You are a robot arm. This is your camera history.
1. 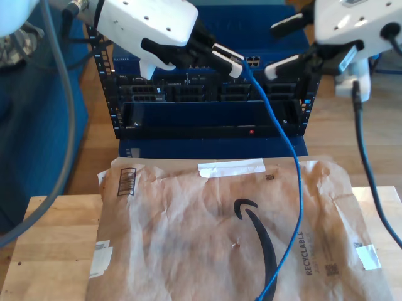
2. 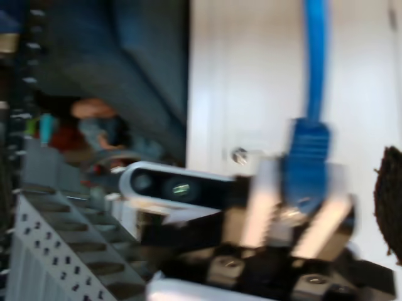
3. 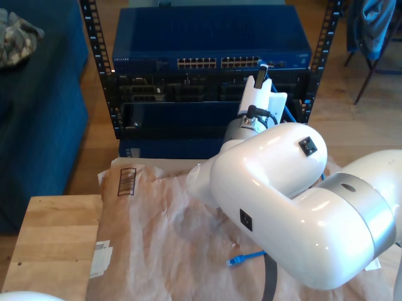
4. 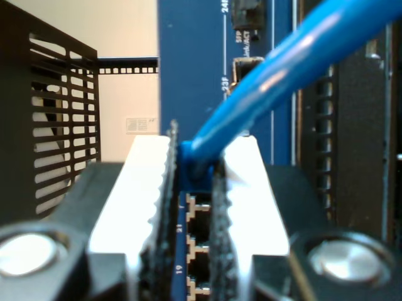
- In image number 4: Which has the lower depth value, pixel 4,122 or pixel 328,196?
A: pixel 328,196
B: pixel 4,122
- A
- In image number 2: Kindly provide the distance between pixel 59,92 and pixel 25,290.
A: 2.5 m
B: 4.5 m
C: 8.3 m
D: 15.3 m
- A
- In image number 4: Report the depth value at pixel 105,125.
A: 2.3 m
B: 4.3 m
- A
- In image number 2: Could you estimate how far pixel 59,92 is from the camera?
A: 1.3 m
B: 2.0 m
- B
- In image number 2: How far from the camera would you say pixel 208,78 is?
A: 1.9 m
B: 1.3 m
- A
